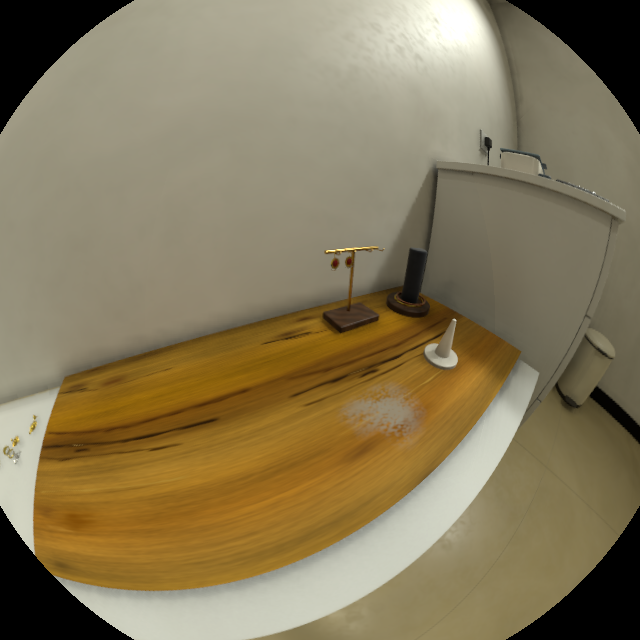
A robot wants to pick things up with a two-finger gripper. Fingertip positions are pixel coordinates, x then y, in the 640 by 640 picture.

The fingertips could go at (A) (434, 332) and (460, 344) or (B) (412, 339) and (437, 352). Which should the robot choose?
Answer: A

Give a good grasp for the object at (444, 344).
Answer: [[436, 334], [457, 342]]

